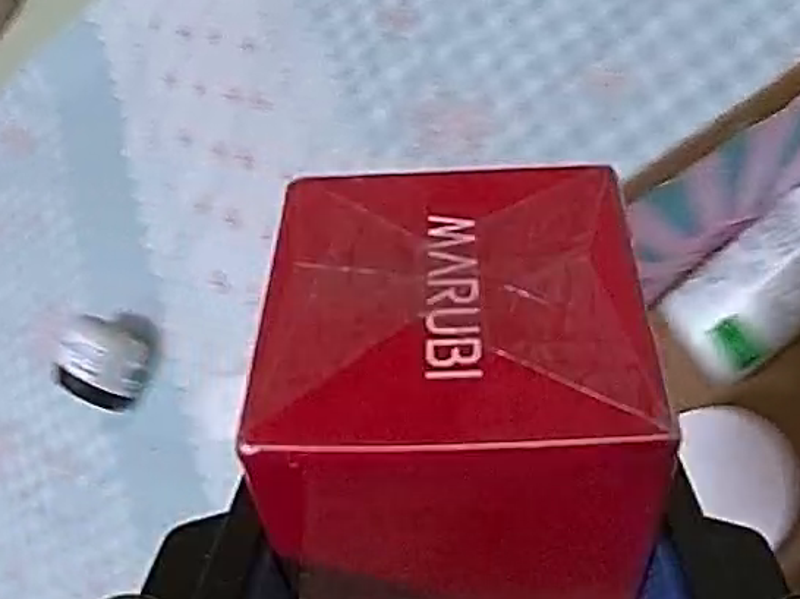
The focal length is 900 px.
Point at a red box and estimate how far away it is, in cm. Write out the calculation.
Position in the image: (453, 434)
Opposite edges: (246, 475), (676, 455)
Size in pixels = sqrt((676 - 246)**2 + (475 - 455)**2) = 430 px
Real size ~ 4.1 cm
Depth = focal length * real size / size in pixels = 900 * 4.1 / 430 = 8.6 cm
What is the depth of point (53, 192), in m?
0.663
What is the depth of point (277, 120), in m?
0.574
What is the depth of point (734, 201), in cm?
36.3
